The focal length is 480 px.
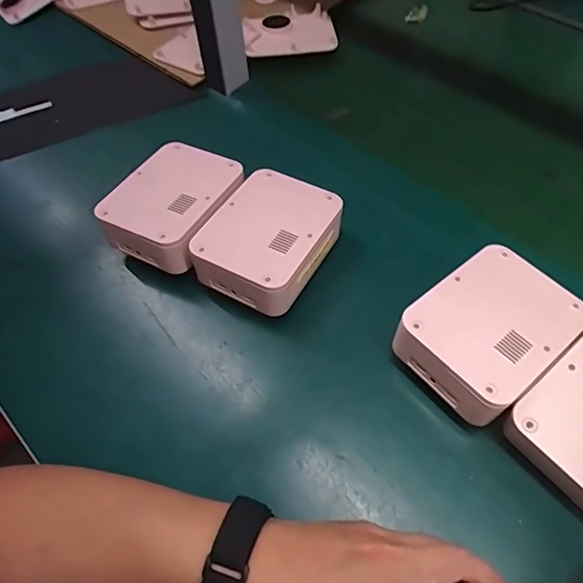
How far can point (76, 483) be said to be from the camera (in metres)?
0.33

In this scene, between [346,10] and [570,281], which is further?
[570,281]

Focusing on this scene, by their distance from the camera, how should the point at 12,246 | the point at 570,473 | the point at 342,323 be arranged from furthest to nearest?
the point at 12,246
the point at 342,323
the point at 570,473

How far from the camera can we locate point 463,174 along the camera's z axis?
2.319 feet

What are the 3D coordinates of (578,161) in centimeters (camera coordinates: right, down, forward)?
(44.1, -20.0, 73.7)

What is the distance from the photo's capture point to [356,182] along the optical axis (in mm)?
679

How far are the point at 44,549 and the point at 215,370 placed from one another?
175mm

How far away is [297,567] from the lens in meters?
0.28

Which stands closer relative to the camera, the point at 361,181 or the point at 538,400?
the point at 538,400

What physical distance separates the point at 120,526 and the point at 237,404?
0.13 meters

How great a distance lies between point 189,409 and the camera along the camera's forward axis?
0.41m

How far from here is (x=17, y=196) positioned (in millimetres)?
659

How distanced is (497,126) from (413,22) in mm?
198

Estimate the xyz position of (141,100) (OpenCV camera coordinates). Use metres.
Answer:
(-0.257, -0.328, 0.825)

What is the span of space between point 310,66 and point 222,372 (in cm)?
43.8

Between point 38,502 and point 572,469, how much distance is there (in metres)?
0.35

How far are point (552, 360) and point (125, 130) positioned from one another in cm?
54.3

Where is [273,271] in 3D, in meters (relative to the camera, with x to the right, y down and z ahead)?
(-0.015, -0.016, 0.402)

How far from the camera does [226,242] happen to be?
16.54 inches

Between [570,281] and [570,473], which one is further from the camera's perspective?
[570,281]

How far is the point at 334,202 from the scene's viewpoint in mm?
450

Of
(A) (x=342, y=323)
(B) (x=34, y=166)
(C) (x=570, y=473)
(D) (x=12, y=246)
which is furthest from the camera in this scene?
(D) (x=12, y=246)

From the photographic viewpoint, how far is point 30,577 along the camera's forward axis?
0.988ft
